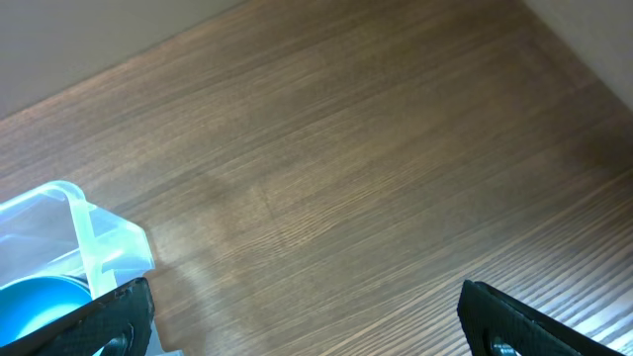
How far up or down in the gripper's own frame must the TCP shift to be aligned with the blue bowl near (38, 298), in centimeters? down 19.5
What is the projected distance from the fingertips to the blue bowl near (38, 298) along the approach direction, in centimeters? 18.8
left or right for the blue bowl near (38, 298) left
